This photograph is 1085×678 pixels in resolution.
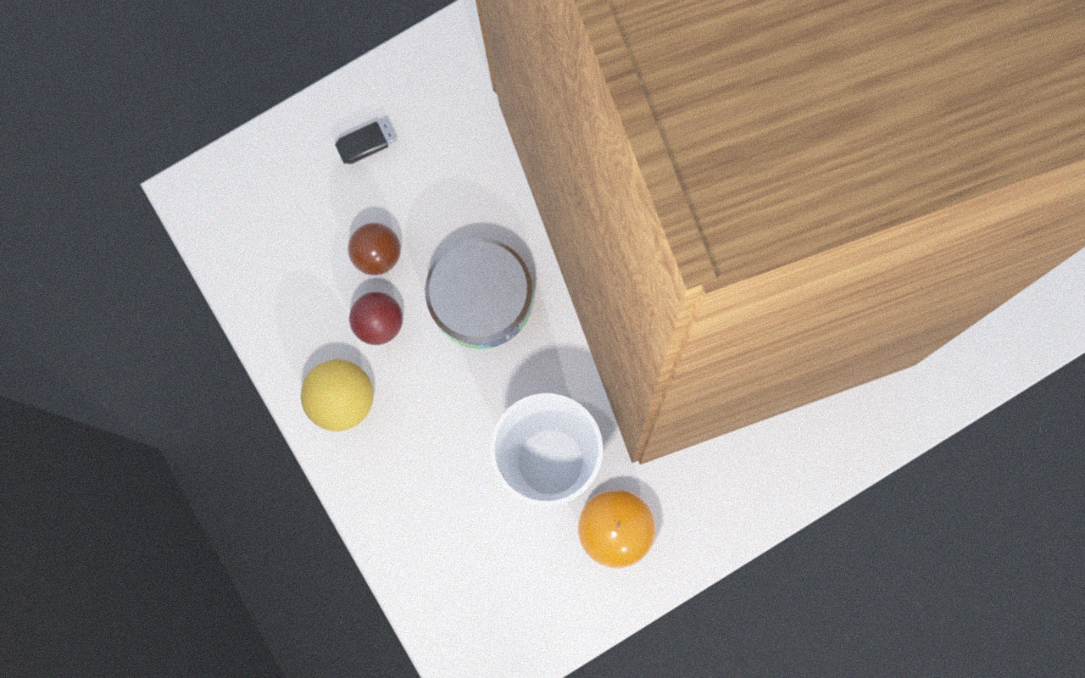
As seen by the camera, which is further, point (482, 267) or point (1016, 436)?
point (1016, 436)

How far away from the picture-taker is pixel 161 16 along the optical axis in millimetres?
2025

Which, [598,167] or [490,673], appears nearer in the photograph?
[598,167]

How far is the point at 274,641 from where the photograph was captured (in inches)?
72.63

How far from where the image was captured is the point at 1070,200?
53.0 centimetres

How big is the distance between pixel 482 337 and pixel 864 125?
0.61 meters

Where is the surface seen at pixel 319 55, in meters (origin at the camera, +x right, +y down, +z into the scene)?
(-0.335, -0.425, 2.004)

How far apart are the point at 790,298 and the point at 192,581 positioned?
4.299 feet

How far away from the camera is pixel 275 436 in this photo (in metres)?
1.90

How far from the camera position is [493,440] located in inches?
37.75

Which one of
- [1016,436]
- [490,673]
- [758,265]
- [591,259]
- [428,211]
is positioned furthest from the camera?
[1016,436]

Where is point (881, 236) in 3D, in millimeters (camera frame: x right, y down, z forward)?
(117, -35, 460)

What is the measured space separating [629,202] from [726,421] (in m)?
0.46

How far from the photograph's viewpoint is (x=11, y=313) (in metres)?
1.95

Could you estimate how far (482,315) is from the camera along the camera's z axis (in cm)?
104.4

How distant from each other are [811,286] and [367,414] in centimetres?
58.8

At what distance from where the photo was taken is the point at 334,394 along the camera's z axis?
3.330 ft
